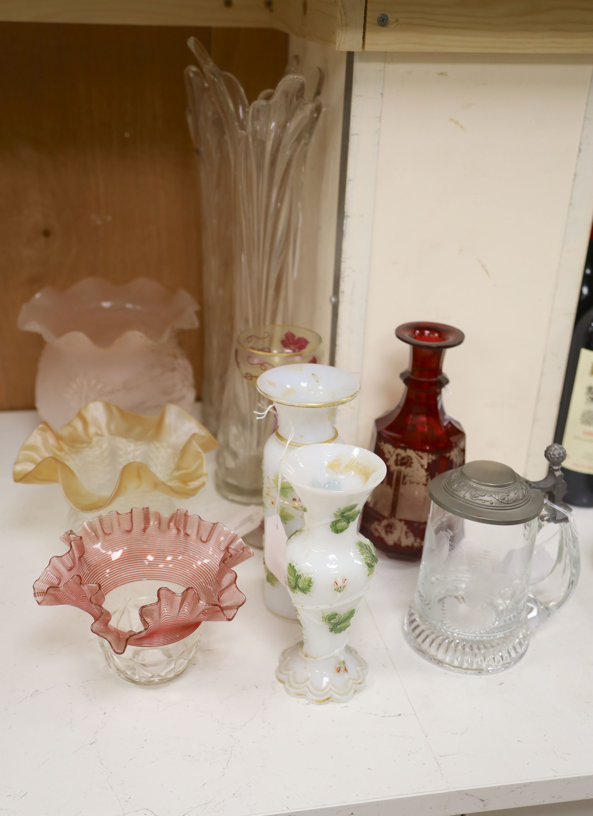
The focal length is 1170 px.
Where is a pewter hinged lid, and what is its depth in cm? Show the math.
Pixel: (486, 494)
Endpoints: (429, 485), (542, 502)
Size in pixels = sqrt((542 - 429)**2 + (502 - 485)**2) = 114 px
True size ~ 8.7 cm
Distance from the camera = focal length * true size / size in pixels = 1170 * 8.7 / 114 = 89.3 cm
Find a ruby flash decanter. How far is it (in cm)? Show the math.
Pixel: (414, 445)
Endpoints: (393, 557), (437, 324)
Size in pixels = sqrt((437 - 393)**2 + (557 - 324)**2) = 237 px
True size ~ 20.5 cm
Distance from the camera = focal length * true size / size in pixels = 1170 * 20.5 / 237 = 101.2 cm
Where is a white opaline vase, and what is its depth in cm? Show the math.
Pixel: (327, 568)
Endpoints: (320, 700), (334, 445)
Size in pixels = sqrt((334 - 320)**2 + (700 - 445)**2) = 255 px
True size ~ 18.6 cm
Distance from the camera = focal length * true size / size in pixels = 1170 * 18.6 / 255 = 85.3 cm
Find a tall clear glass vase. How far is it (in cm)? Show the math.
Pixel: (244, 243)
Endpoints: (234, 77), (237, 498)
Size in pixels = sqrt((237 - 234)**2 + (498 - 77)**2) = 421 px
True size ~ 39.1 cm
Distance from the camera = focal length * true size / size in pixels = 1170 * 39.1 / 421 = 108.7 cm
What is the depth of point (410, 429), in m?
1.011
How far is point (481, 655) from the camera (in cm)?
92.0
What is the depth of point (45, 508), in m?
1.100
